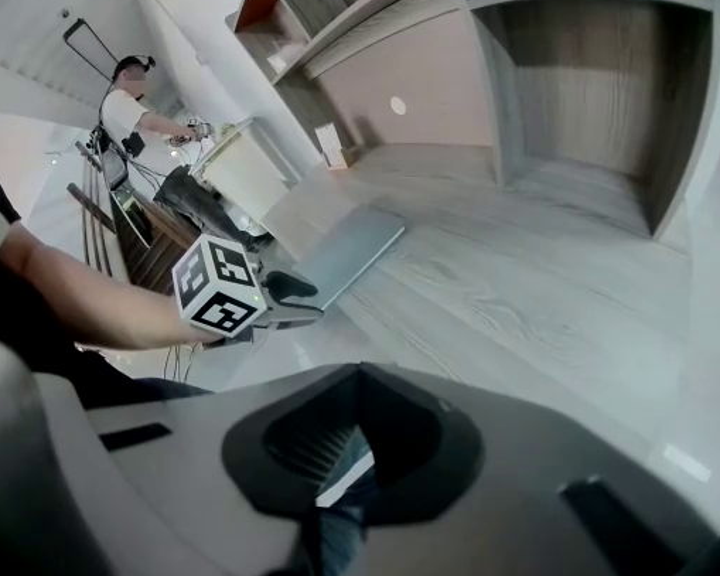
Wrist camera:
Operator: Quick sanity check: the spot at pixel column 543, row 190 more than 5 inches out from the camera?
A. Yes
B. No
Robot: A.
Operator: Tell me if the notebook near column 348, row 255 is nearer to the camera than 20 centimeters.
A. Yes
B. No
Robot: B.
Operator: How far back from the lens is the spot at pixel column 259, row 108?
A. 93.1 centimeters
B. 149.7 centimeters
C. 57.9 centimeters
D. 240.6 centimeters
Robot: A.
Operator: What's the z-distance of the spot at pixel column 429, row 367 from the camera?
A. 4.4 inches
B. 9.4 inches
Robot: B.
